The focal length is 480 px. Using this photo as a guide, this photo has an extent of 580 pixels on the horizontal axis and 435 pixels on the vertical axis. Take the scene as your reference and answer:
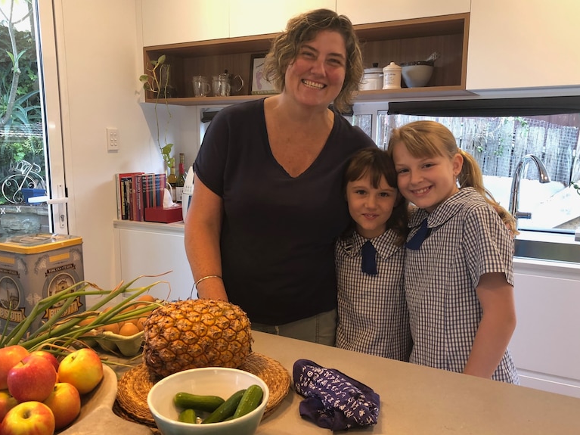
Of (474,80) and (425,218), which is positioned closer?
(425,218)

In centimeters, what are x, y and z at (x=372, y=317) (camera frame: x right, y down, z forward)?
(22, 26, 125)

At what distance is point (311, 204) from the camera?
1251 millimetres

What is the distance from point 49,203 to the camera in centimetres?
244

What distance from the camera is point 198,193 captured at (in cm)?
133

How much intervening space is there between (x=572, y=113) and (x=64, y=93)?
2476 millimetres

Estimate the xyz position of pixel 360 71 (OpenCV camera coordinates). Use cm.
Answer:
(20, -42, 138)

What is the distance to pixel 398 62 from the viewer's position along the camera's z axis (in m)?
2.50

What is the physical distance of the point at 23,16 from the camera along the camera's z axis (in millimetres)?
2300

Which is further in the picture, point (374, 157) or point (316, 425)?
point (374, 157)

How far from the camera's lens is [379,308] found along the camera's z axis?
4.12 ft

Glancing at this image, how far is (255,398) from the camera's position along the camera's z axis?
0.61 m

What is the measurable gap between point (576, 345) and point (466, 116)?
1202 mm

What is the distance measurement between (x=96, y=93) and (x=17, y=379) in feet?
7.57

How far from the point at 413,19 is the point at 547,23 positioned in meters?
0.54

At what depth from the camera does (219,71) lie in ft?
9.83

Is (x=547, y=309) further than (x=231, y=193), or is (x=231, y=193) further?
(x=547, y=309)

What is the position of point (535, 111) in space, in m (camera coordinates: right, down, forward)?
(1.17, -0.50, 2.28)

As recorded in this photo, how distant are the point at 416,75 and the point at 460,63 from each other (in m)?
0.27

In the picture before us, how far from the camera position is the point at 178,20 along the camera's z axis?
8.79 ft

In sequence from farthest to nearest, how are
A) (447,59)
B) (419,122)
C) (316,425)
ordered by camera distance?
(447,59), (419,122), (316,425)

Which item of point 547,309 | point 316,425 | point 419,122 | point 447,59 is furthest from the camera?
point 447,59

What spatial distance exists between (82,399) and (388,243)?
32.5 inches
